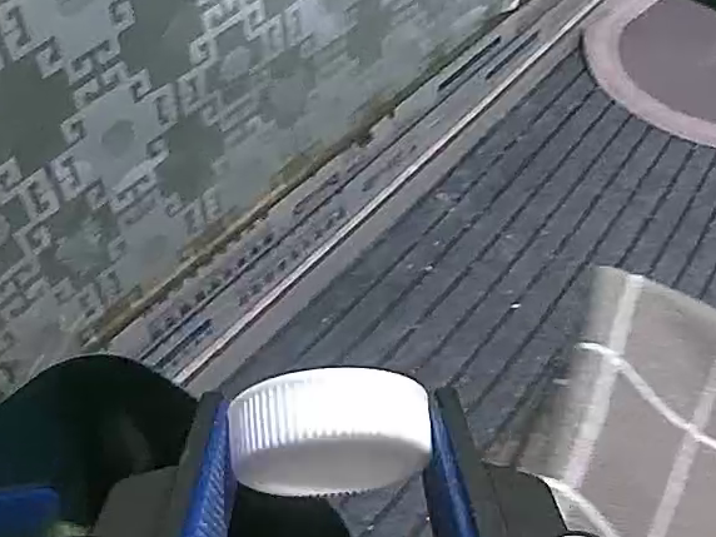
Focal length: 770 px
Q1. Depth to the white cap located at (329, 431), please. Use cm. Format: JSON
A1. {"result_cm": 10.1}

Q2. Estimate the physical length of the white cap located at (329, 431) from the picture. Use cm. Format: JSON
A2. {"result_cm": 2.9}

